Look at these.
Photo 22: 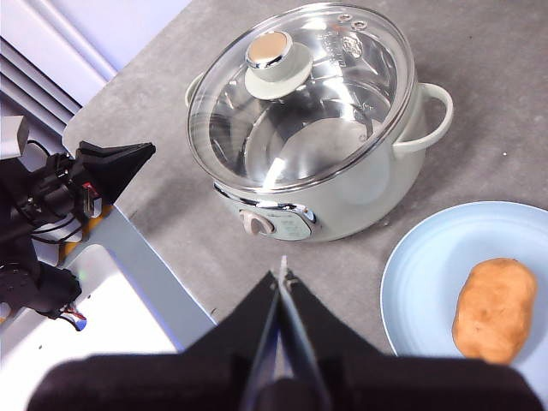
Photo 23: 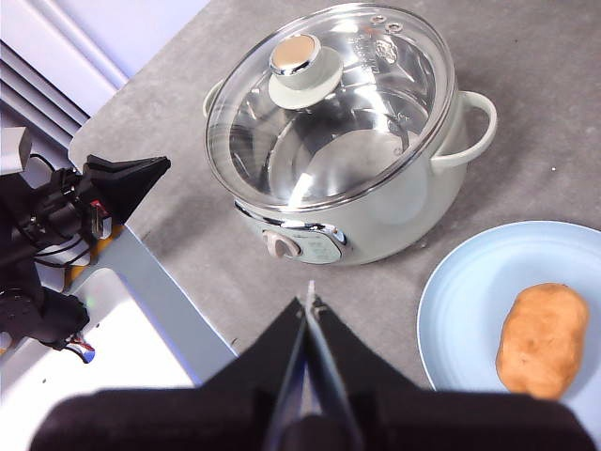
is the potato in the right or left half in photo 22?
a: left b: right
b
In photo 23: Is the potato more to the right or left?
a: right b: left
a
